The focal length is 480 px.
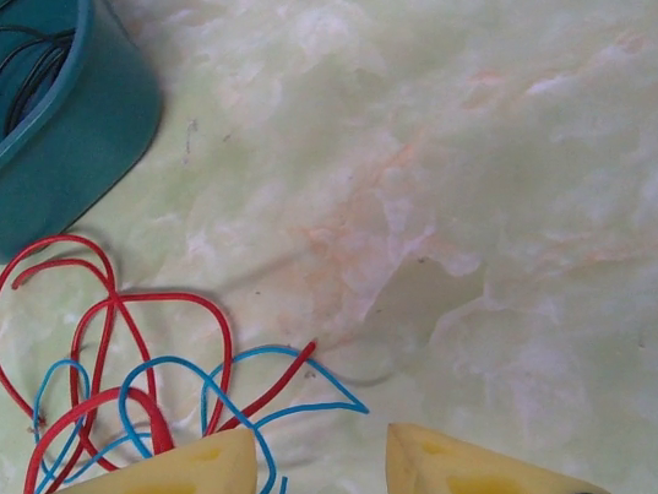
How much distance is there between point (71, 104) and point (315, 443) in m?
0.168

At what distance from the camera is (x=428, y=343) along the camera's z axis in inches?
6.83

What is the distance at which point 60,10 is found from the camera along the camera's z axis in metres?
0.311

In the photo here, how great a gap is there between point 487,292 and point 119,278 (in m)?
0.172

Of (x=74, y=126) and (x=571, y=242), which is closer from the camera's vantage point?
(x=571, y=242)

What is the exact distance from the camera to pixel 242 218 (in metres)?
0.218

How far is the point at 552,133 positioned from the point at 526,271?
0.176 ft

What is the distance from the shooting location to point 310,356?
0.187m

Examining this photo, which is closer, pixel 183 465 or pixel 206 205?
pixel 183 465

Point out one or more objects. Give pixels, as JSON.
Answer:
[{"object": "blue cable", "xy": [281, 412]}, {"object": "red cable", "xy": [104, 335]}]

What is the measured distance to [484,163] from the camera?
0.186m

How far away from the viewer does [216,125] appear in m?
0.239

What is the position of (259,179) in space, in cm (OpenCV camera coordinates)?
(-3.2, -3.1, 22.1)

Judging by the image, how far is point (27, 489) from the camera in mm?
205

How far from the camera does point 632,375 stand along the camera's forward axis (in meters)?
0.150

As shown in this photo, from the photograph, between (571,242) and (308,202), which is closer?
(571,242)

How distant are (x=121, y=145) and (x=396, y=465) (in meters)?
0.205

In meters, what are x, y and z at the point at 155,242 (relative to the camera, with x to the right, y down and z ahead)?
(-0.086, -0.002, 0.231)
